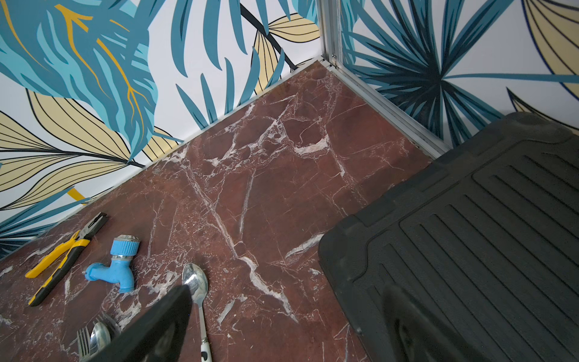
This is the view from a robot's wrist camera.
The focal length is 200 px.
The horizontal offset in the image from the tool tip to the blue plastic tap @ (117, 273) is 28 centimetres to the left.
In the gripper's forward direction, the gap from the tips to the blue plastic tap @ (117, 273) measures 17 centimetres.
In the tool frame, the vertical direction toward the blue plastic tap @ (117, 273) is down.
